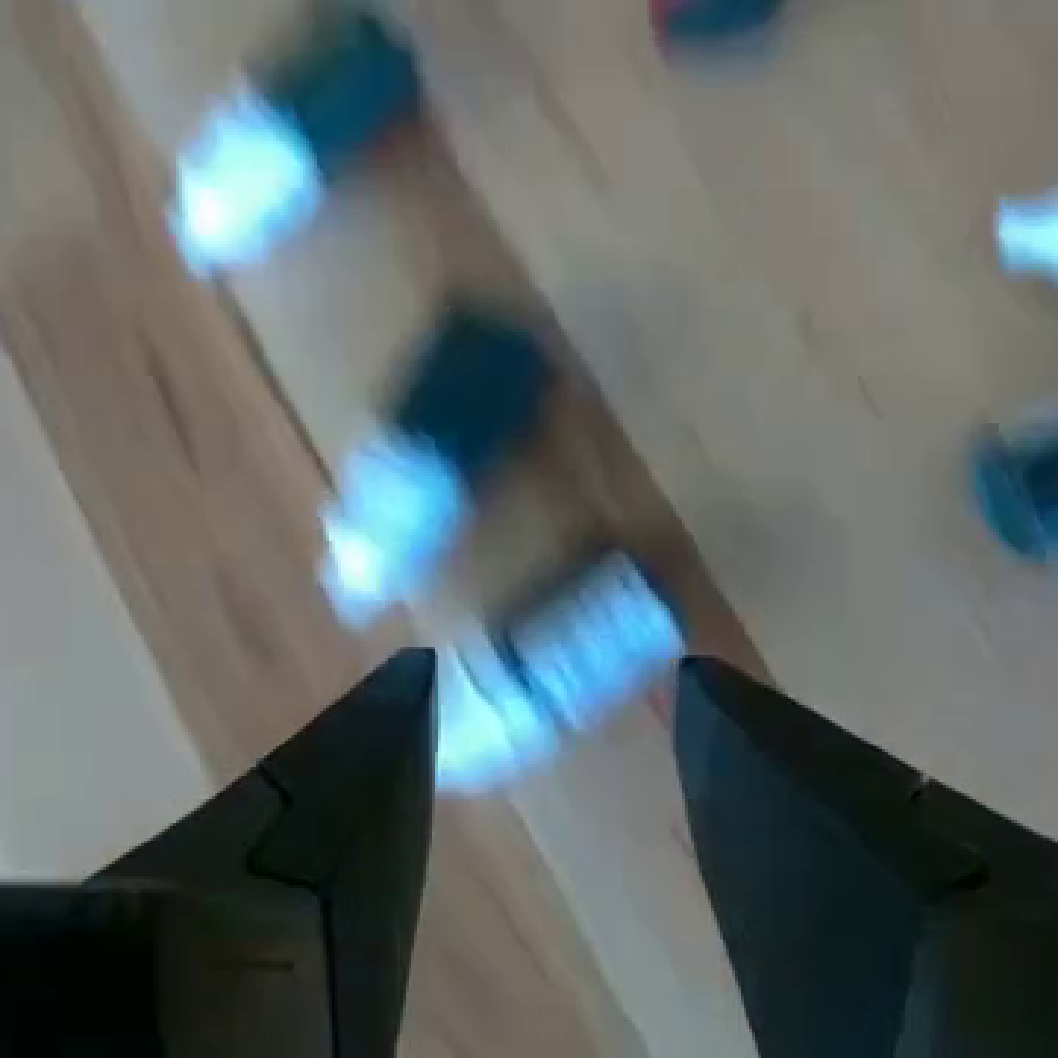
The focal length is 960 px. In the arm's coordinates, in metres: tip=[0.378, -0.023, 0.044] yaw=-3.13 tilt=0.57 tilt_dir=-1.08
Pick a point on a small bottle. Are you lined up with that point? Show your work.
Small bottle: at (553, 653)
Going straight down, the gripper lands at: (606, 699)
Gap right in the picture ≈ -0.006 m
Gap up in the picture ≈ 0.006 m
Picture right, in the arm's axes = (cos(yaw), sin(yaw)) = (cos(-3.13), sin(-3.13)) = (-1.000, -0.012)
Picture up, in the arm's axes = (-sin(yaw), cos(yaw)) = (0.012, -1.000)
Move = gap right × picture right + gap up × picture up = -0.006 × (-1.000, -0.012) + 0.006 × (0.012, -1.000) = (0.006, -0.006) m
Goal = tip + move = (0.378, -0.023) + (0.006, -0.006) = (0.384, -0.029) m
Distance to move = √(0.006² + (-0.006)²) = 0.008 m
Lined up (within 0.02 m)? 0.008 < 0.02, so yes
